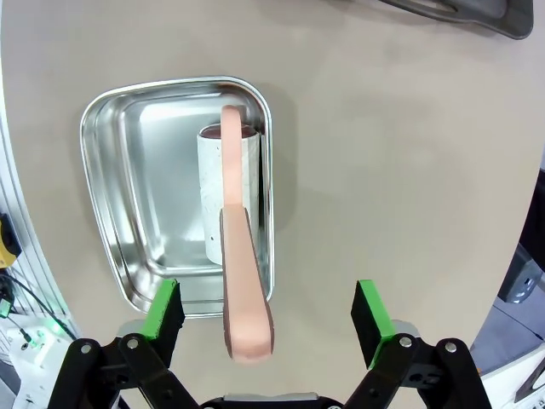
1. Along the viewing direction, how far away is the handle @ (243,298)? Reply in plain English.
It's about 4.6 inches away.
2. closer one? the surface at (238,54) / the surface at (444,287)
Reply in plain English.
I'd say the surface at (238,54).
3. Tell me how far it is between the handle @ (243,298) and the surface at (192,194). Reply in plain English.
I get 6.3 inches.
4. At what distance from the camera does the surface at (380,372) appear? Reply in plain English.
Roughly 3.1 inches from the viewpoint.
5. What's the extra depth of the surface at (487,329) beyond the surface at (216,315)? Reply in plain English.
53.2 inches.
